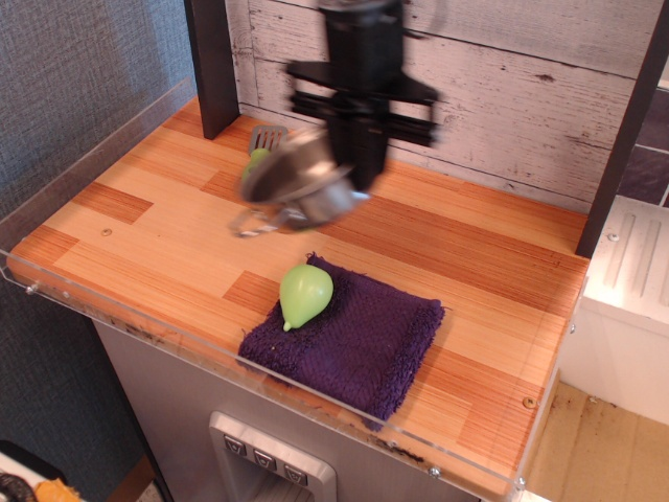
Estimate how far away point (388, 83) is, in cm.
35.7
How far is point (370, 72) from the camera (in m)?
0.34
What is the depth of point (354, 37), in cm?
33.5
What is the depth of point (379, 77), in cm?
35.6
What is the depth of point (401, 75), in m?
0.36
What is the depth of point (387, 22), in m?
0.34
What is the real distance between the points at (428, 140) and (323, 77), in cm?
7.2
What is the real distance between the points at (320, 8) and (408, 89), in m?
0.06
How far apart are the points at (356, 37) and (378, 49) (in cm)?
1.7
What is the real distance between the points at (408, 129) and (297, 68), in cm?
7.9
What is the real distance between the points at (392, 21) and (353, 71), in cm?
3.5
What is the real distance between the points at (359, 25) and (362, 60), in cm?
1.8
